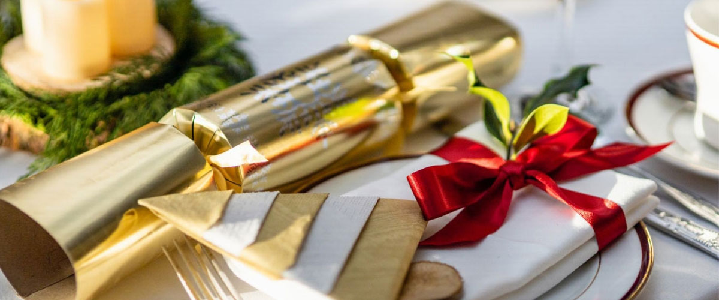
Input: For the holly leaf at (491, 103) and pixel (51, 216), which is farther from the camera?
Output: The farther one is the holly leaf at (491, 103).
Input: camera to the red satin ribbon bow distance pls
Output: Depth: 525 millimeters.
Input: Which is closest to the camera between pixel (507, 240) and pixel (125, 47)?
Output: Pixel (507, 240) is nearer the lens.
